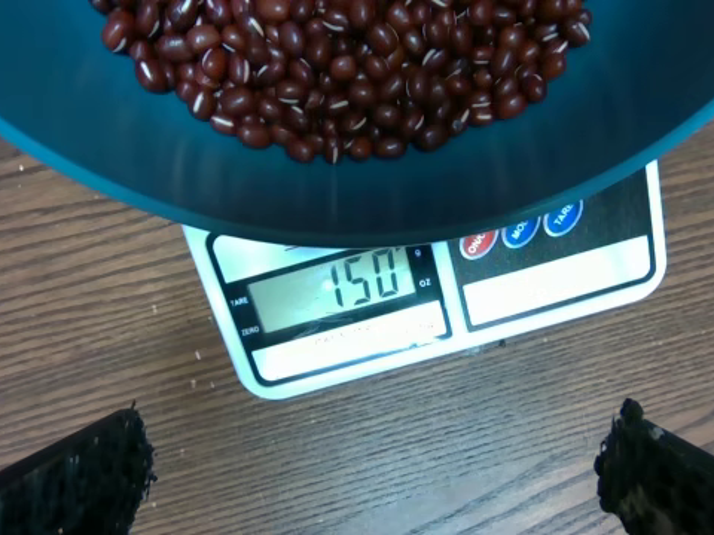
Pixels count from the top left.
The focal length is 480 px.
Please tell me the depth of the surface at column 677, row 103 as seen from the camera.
2.9 inches
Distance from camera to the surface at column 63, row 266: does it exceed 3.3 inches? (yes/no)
Yes
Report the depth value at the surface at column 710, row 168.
6.7 inches
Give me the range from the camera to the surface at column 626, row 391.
7.2 inches
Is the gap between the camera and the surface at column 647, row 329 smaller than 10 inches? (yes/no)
Yes
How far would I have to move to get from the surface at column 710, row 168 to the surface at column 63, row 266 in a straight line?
9.4 inches
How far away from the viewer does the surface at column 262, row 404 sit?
7.2 inches
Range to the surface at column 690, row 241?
6.9 inches
